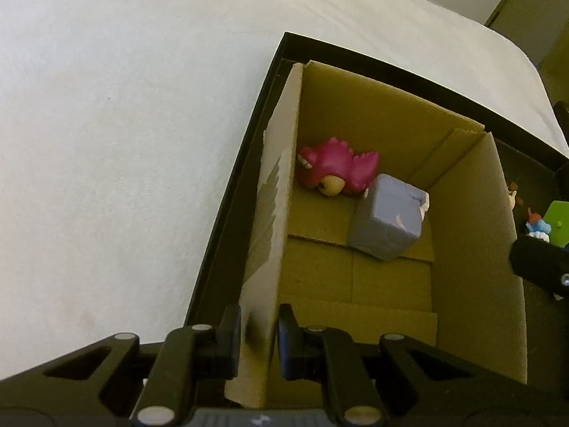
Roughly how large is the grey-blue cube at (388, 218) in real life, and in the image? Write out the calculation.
Actual span: about 5.7 cm
Opposite edges: (373, 256), (404, 182)
Apparent span = sqrt((404 - 373)^2 + (256 - 182)^2) = 80 px
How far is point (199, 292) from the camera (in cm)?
22.0
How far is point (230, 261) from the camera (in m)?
0.242
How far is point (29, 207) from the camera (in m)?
0.239
